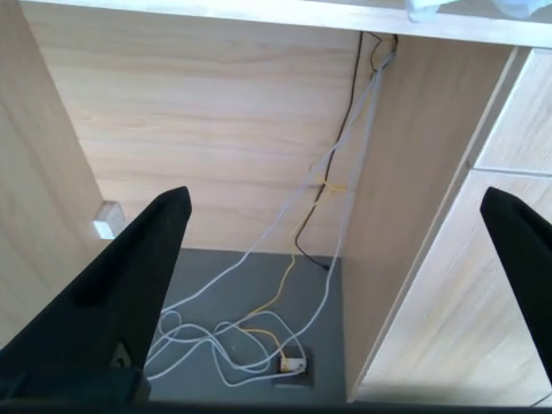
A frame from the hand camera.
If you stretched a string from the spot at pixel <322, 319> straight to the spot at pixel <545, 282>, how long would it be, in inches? ~42.4 in
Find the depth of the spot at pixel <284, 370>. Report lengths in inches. ~40.7 in
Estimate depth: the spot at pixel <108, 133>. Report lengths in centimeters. ~101.3 cm
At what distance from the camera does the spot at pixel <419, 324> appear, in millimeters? ~618 mm
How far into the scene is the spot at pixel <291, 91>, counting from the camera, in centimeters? ~87.1 cm
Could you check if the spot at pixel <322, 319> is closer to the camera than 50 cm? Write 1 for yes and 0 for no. 0
